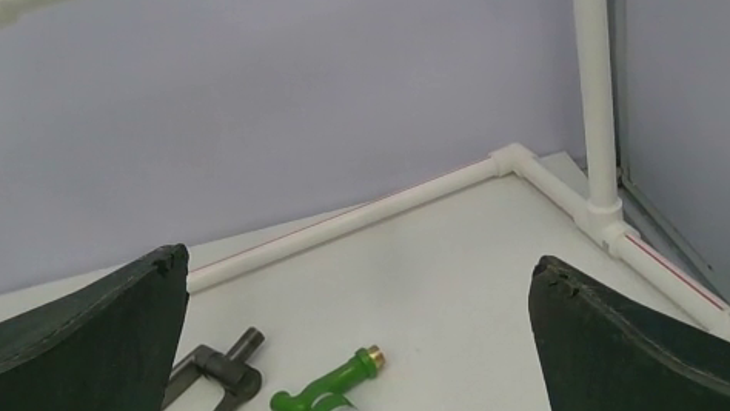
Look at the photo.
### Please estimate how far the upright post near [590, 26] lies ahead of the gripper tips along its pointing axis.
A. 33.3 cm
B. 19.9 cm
A

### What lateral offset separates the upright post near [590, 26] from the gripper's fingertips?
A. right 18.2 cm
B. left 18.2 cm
A

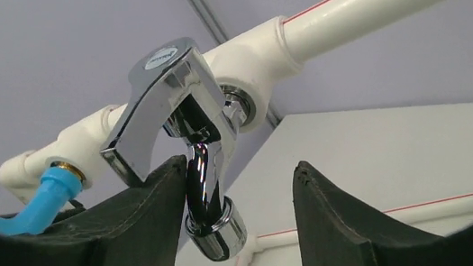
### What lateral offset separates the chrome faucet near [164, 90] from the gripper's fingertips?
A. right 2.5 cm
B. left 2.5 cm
B

